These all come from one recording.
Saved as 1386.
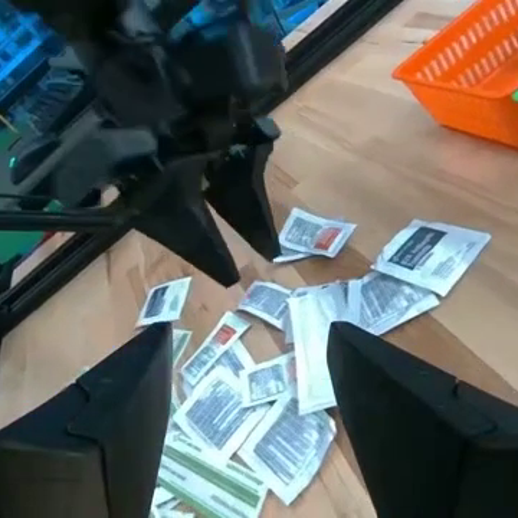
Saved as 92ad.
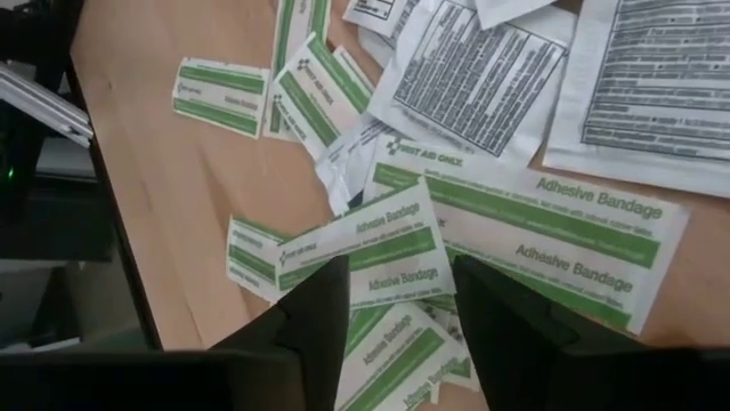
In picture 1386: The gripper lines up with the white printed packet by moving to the right.
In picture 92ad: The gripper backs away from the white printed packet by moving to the right.
